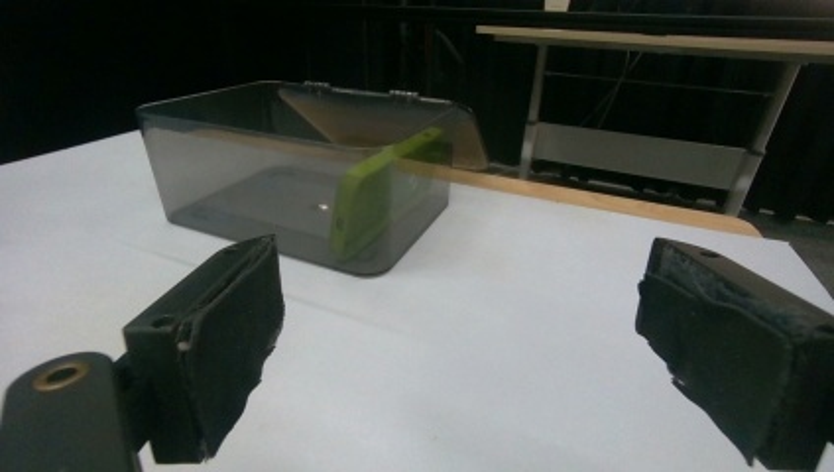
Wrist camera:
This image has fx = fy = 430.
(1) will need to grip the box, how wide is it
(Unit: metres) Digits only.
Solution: 0.252
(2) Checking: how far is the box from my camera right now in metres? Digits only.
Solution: 0.285
